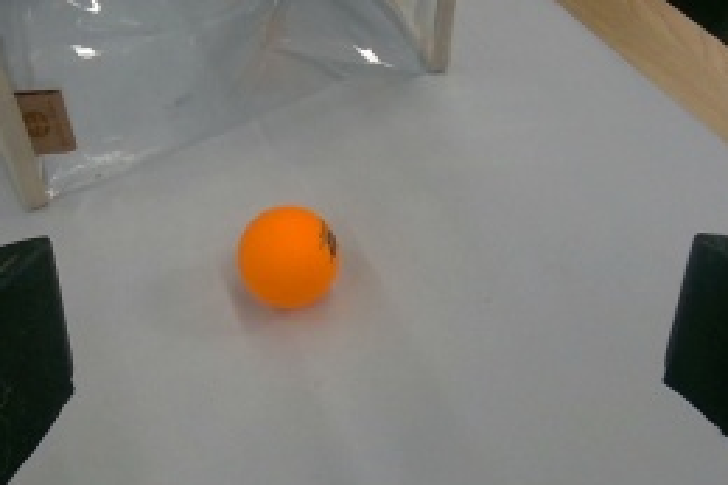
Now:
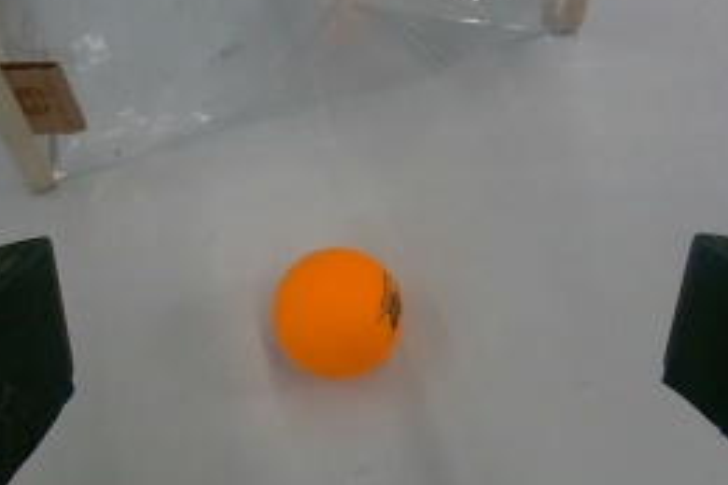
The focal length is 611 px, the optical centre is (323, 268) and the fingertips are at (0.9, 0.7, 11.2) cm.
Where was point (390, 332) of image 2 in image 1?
[330, 258]
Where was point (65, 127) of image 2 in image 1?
[60, 147]
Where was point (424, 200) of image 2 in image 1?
[346, 187]
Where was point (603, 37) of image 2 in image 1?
[467, 74]
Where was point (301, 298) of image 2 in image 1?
[259, 239]
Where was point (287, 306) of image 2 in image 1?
[248, 249]
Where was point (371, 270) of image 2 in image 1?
[310, 214]
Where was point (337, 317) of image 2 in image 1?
[288, 249]
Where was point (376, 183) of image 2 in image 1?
[308, 179]
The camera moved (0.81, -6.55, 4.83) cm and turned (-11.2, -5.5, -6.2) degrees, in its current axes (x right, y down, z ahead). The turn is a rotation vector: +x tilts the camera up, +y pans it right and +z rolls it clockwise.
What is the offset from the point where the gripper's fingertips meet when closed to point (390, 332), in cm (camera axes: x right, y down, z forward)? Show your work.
Same point in image 1: (330, 258)
Lens distortion: small
Without the rotation = (330, 258) rotated by (11.2, 5.5, 6.2) degrees = (397, 140)
Disparity in y = 140 - 332 = -192 px
Pixels from centre = 140 - 268 = -128 px
Depth = (focal length * move down - pixels from centre * move ahead) / disparity = (611 * (-6.55) - (-128) * 4.83) / (-192) = (-4002.05 - (-618.24)) / (-192) = -3383.81 / (-192) = 17.6 cm
Right of the camera = (x - centre x) * depth / focal length = (390 - 323) * 17.6 / 611 = 1.9 cm
Down from the camera = (y - centre y) * depth / focal length = (332 - 268) * 17.6 / 611 = 1.8 cm
Offset = (right, down, depth) - fingertips = (1.9, 1.8, 17.6) - (0.9, 0.7, 11.2) = (1.0, 1.1, 6.4) cm
Between the fingers? no
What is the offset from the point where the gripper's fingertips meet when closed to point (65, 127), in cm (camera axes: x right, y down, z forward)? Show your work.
Same point in image 1: (60, 147)
Lens distortion: small
Without the rotation = (60, 147) rotated by (11.2, 5.5, 6.2) degrees = (134, -3)
Disparity in y = -3 - 127 = -130 px
Pixels from centre = -3 - 268 = -271 px
Depth = (focal length * move down - pixels from centre * move ahead) / disparity = (611 * (-6.55) - (-271) * 4.83) / (-130) = (-4002.05 - (-1308.93)) / (-130) = -2693.12 / (-130) = 20.7 cm
Right of the camera = (x - centre x) * depth / focal length = (65 - 323) * 20.7 / 611 = -8.7 cm
Down from the camera = (y - centre y) * depth / focal length = (127 - 268) * 20.7 / 611 = -4.8 cm
Offset = (right, down, depth) - fingertips = (-8.7, -4.8, 20.7) - (0.9, 0.7, 11.2) = (-9.6, -5.5, 9.5) cm
Between the fingers? no
